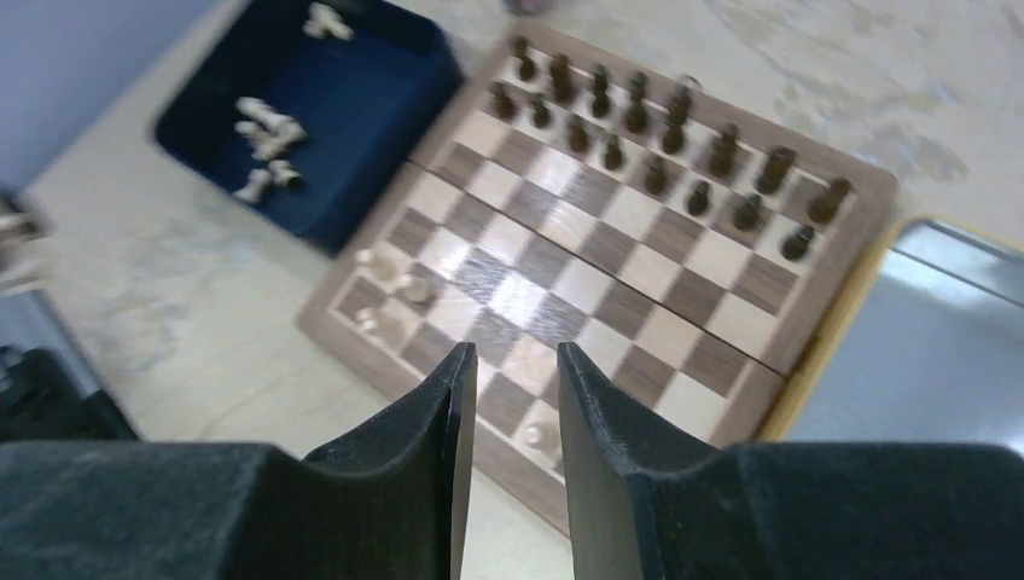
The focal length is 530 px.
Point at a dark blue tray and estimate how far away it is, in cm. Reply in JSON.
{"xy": [364, 90], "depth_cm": 43.7}
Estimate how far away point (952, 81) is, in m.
0.348
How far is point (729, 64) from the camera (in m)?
0.382
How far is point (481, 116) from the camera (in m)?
0.380
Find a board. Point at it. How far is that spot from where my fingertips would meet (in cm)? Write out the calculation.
Where the fingertips would meet: at (516, 352), depth ≈ 15.0 cm
Board: at (559, 256), depth ≈ 34.1 cm
Forward = object depth - fingertip depth = 34.1 - 15.0 = 19.1 cm
Right of the fingertips ≈ 2.6 cm
Down from the fingertips ≈ -4.2 cm
Total distance = √(forward² + right² + down²) = √(19.1² + 2.6² + (-4.2)²) = 19.7 cm
